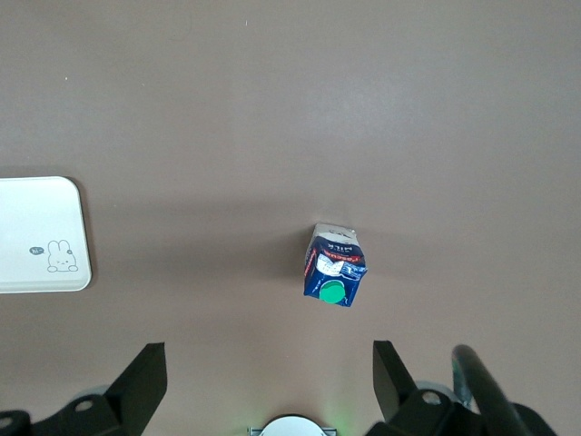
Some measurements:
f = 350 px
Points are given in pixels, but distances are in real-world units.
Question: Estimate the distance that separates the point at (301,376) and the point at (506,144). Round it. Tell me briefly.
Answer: About 0.58 metres, straight-line.

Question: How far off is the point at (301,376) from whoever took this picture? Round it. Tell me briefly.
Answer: Approximately 0.70 metres.

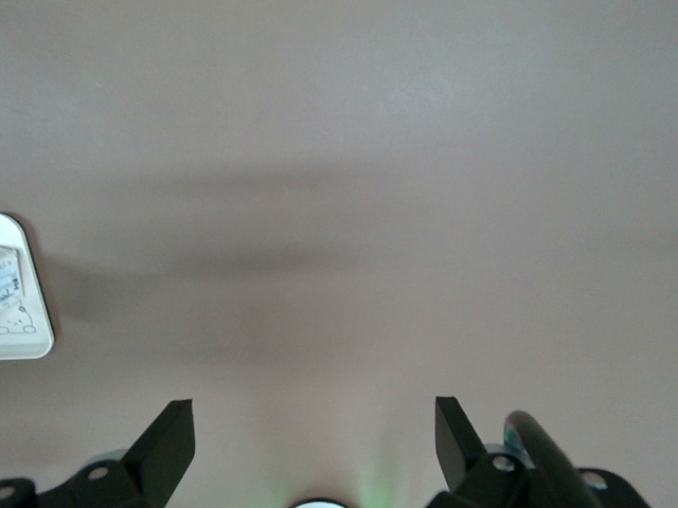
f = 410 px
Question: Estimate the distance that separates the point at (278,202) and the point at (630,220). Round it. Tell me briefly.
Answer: About 0.46 metres, straight-line.

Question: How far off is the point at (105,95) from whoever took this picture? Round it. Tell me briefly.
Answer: Approximately 0.50 metres.

